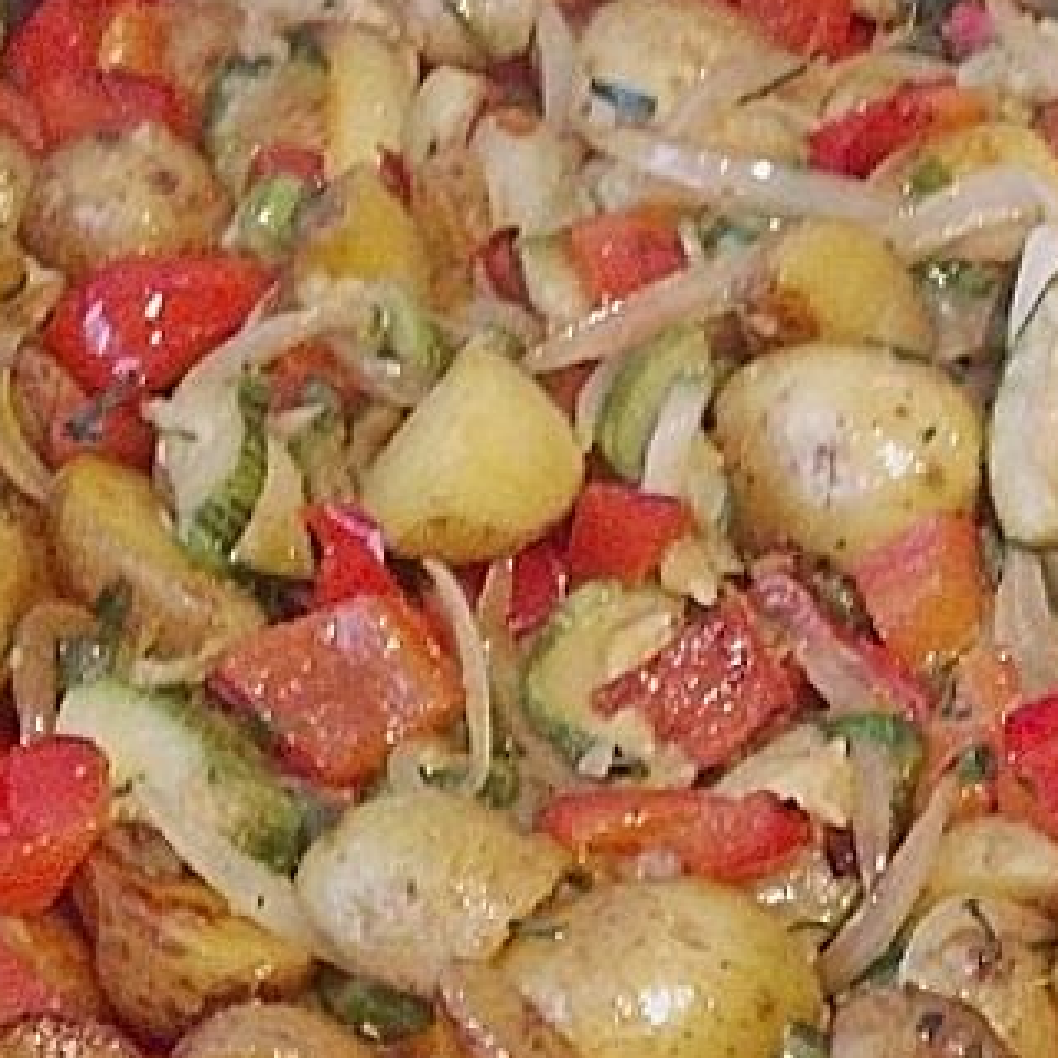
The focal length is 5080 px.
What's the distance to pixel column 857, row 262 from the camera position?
about 59.5 cm
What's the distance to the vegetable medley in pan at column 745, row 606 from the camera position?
about 57.3 cm
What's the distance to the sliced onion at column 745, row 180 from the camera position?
about 61.3 cm
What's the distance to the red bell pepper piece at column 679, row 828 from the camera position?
about 55.3 cm
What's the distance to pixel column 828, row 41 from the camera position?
about 64.8 cm
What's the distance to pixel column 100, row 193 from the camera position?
about 60.4 cm
